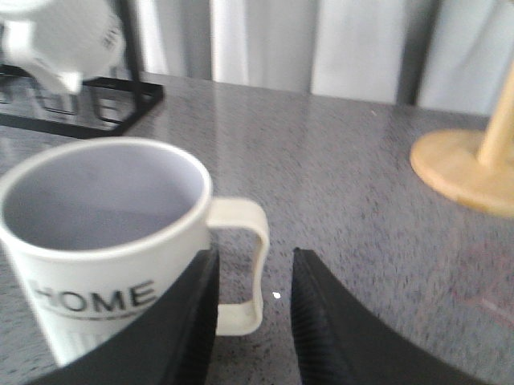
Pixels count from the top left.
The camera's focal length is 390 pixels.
In order to align with the cup near 106,218, should the arm translate left or right?
Answer:
Hmm, left.
How far is it, along the gripper's heading, from the fingertips to the cup near 106,218?
Answer:
Approx. 8.5 centimeters.
I need the approach-axis distance from the fingertips to the wooden mug tree near 467,164.
Answer:
That'd be 24.3 centimeters.
What lateral correction lines the TCP up with the wooden mug tree near 467,164?
Answer:
Something like 18.5 centimeters to the right.
